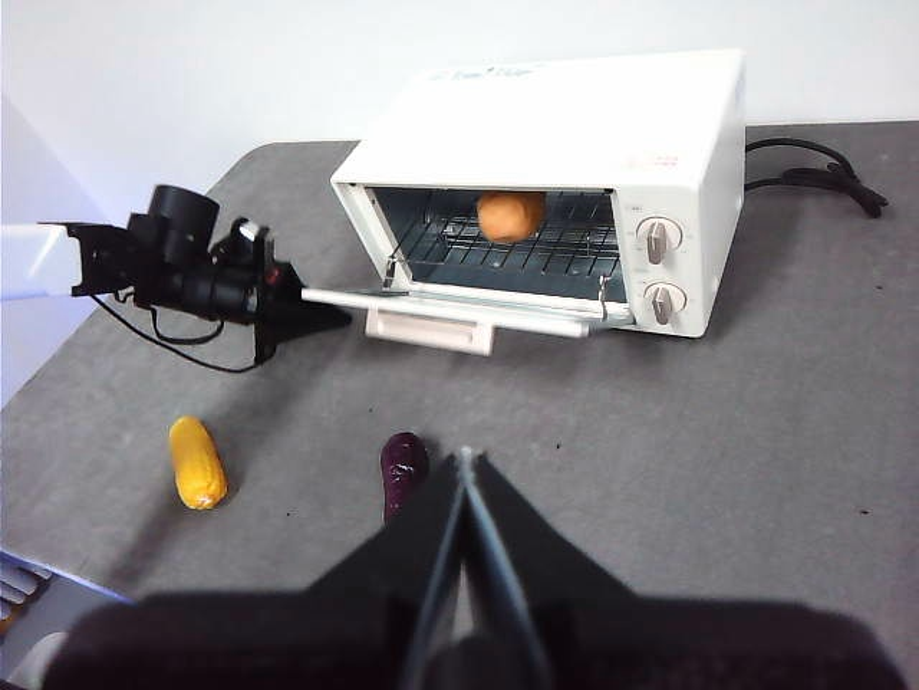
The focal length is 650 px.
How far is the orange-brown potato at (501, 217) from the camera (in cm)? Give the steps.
Physical size ≈ 6.1 cm
Edges: (478, 217), (542, 217)
Size in pixels = 542 - 478 = 64 px
Distance = focal length · physical size / size in pixels = 650 · 6.1 / 64 = 62.0 cm
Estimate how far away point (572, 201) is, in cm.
71.2
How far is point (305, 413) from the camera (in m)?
0.732
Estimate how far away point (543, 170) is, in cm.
56.2
